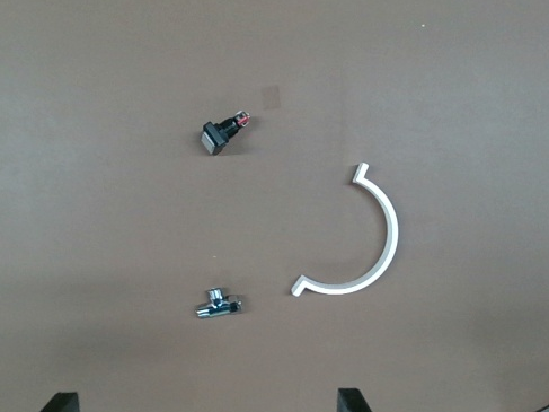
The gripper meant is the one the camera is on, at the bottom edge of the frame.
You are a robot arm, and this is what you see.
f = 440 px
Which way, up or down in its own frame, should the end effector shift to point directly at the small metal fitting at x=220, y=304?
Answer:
Down
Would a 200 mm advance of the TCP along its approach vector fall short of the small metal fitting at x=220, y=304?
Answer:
Yes
